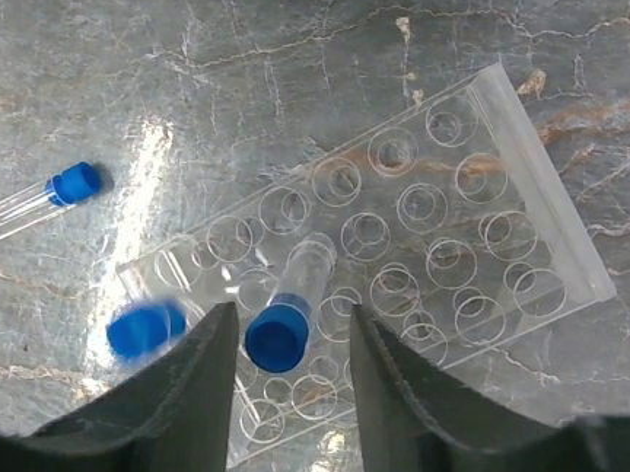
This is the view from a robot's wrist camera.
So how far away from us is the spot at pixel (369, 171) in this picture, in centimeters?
around 20.2 cm
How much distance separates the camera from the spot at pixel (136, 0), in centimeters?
around 20.7 cm
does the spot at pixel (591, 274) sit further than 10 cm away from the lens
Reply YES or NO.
YES
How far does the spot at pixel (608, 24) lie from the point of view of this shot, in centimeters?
around 18.9 cm
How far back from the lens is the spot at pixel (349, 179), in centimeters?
around 20.3 cm
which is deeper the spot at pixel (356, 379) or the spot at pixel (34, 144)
the spot at pixel (34, 144)
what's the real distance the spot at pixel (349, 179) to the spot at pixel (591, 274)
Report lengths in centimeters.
around 8.9 cm
